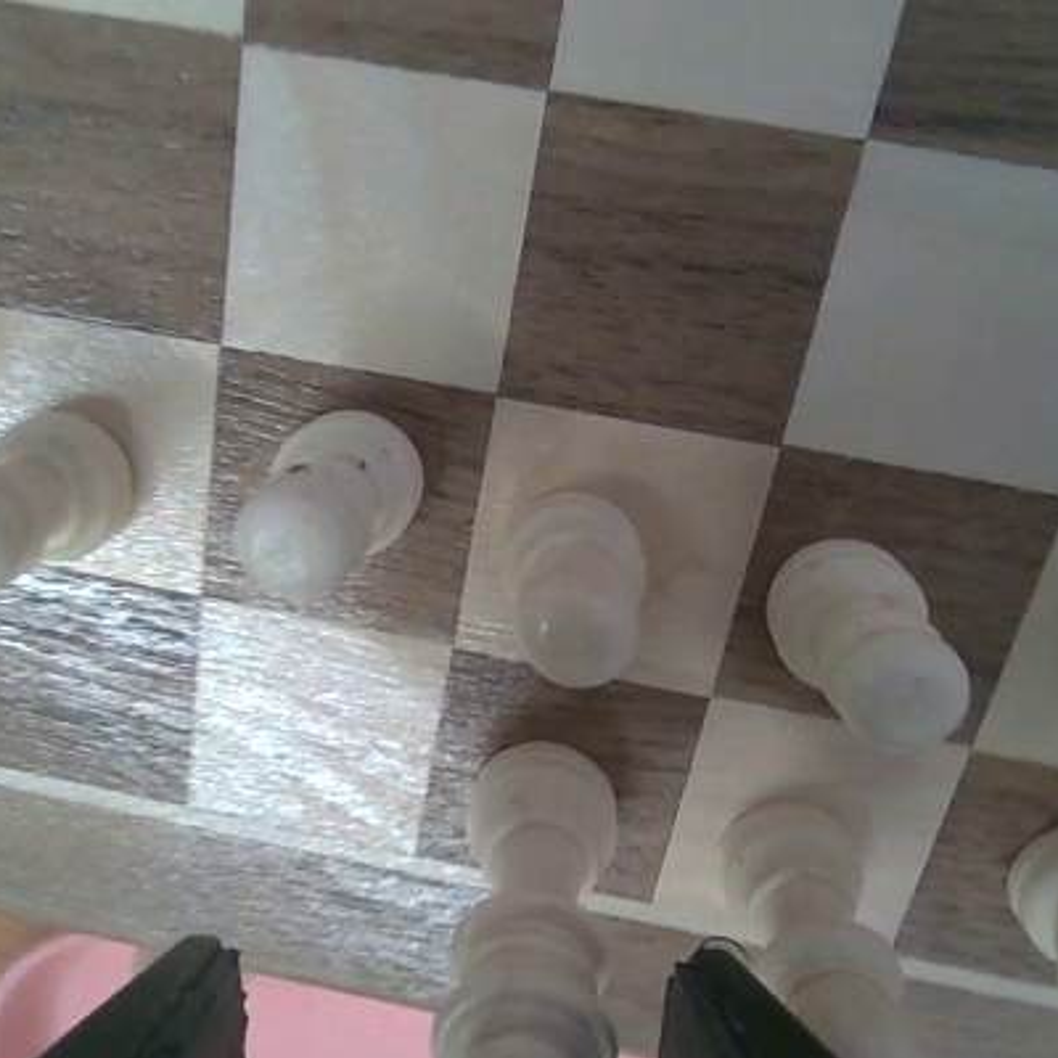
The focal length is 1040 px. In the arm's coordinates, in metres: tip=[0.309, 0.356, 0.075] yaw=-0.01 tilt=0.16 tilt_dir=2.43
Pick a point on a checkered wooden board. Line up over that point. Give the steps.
Checkered wooden board: at (921, 276)
Spot straight below the gripper: (462, 1000)
Gap right in the image ~ 0.041 m
Gap up in the image ~ 0.063 m
Image right, in the arm's axes = (cos(yaw), sin(yaw)) = (cos(-0.01), sin(-0.01)) = (1.000, -0.010)
Image up, in the arm's axes = (-sin(yaw), cos(yaw)) = (0.010, 1.000)
Move = gap right * image right + gap up * image up = 0.041 * (1.000, -0.010) + 0.063 * (0.010, 1.000) = (0.042, 0.063) m
Goal = tip + move = (0.309, 0.356) + (0.042, 0.063) = (0.351, 0.419) m
Distance to move = sqrt(0.042**2 + 0.063**2) = 0.076 m
Lined up already (within 0.02 m)? 0.076 >= 0.02, so no
